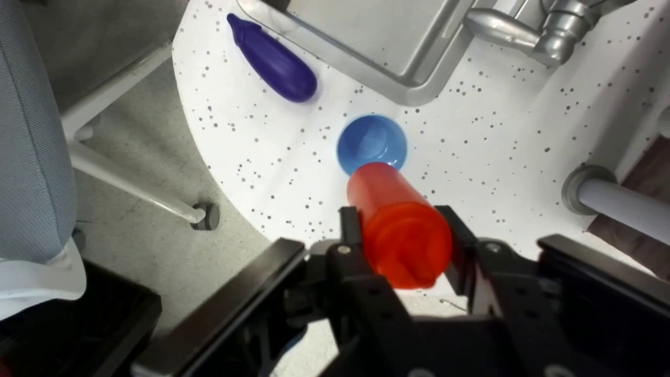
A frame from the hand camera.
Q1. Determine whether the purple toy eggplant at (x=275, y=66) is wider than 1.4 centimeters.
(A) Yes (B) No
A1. (A) Yes

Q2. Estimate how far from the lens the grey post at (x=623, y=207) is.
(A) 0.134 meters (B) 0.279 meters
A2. (B) 0.279 meters

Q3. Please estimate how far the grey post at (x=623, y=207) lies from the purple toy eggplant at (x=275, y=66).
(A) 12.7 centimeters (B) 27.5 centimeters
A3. (B) 27.5 centimeters

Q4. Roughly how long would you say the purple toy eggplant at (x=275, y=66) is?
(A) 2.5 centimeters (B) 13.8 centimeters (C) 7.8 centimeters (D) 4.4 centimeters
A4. (C) 7.8 centimeters

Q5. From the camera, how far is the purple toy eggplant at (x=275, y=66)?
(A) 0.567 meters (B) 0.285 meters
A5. (B) 0.285 meters

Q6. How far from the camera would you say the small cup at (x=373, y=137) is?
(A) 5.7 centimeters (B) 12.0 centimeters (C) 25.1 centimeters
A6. (C) 25.1 centimeters

